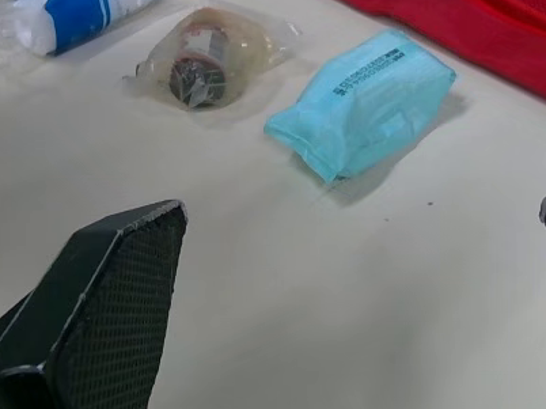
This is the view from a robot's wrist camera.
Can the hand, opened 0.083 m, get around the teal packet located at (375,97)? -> Yes.
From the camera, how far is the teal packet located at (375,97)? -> Around 0.224 m.
